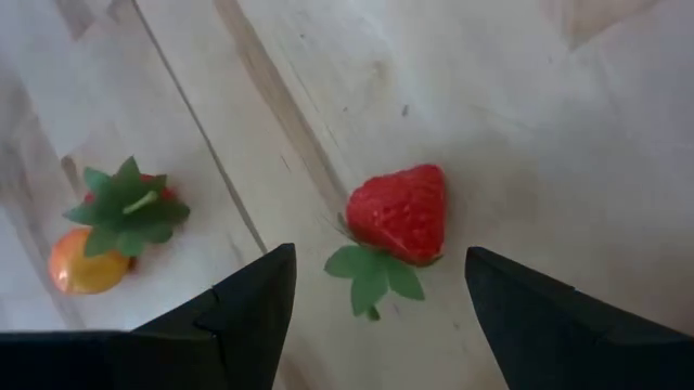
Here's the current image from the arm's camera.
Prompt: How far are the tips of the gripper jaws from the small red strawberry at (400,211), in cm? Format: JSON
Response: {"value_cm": 1.7}

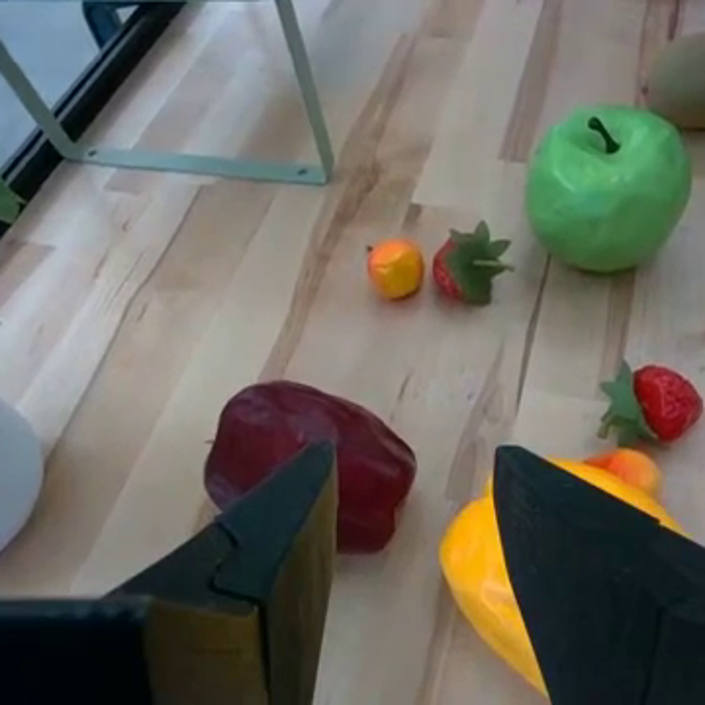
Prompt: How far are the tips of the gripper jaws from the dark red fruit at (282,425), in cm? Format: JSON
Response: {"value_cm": 13.9}

